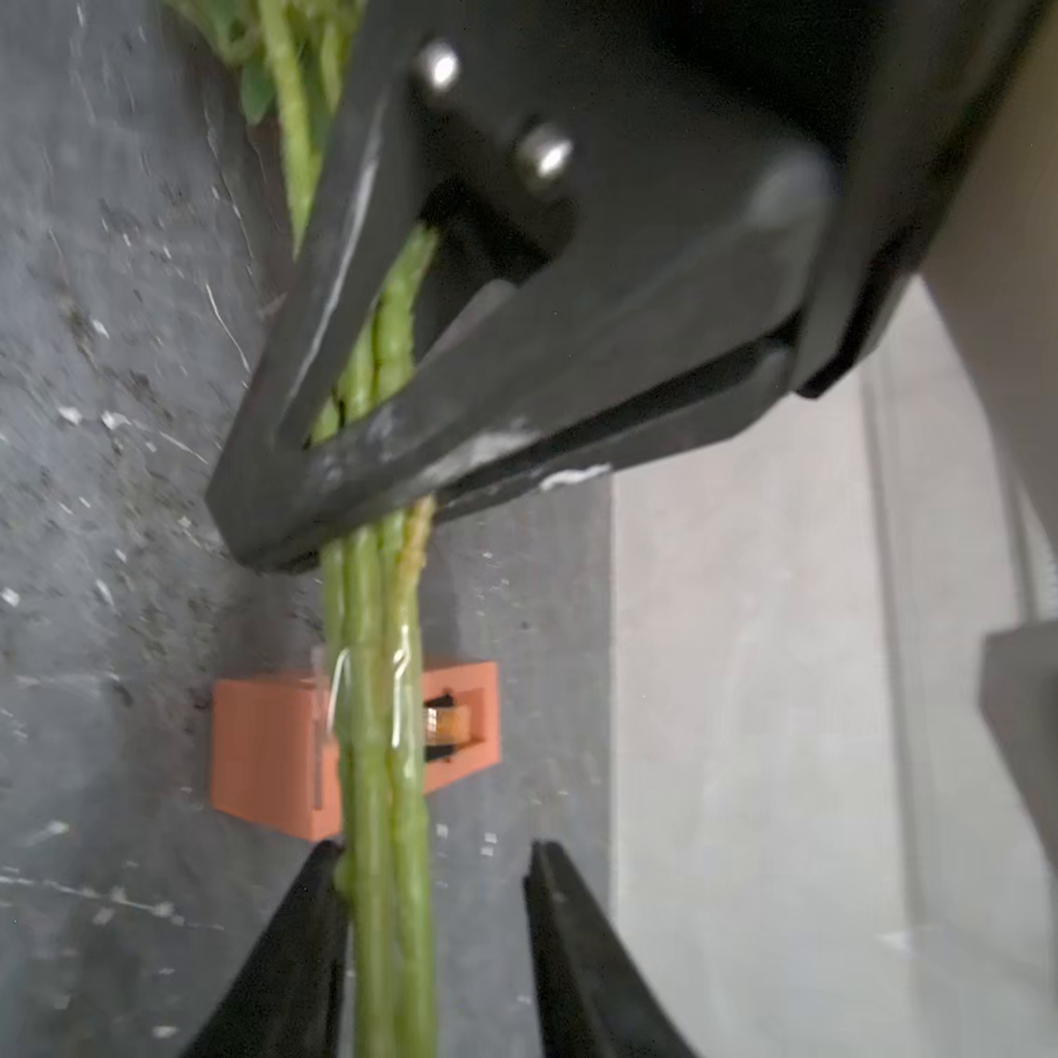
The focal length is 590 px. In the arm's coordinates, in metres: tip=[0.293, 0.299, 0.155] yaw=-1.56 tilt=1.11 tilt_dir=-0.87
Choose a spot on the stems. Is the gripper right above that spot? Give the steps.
Stems: at (374, 748)
Spot straight below the gripper: (42, 754)
Error right in the image ~ -0.021 m, after correcting for the viewing angle (in raw pixels, the point is right of the landing spot)
Error up in the image ~ 0.020 m
Image right, in the arm's axes = (cos(yaw), sin(yaw)) = (cos(-1.56), sin(-1.56)) = (0.011, -1.000)
Image up, in the arm's axes = (-sin(yaw), cos(yaw)) = (1.000, 0.011)
Move = error right * image right + error up * image up = -0.021 * (0.011, -1.000) + 0.020 * (1.000, 0.011) = (0.020, 0.021) m
New position = tip + move = (0.293, 0.299) + (0.020, 0.021) = (0.313, 0.320) m
Distance to move = sqrt(0.020**2 + 0.021**2) = 0.029 m
Lined up (within 0.02 m)? 0.029 >= 0.02, so no
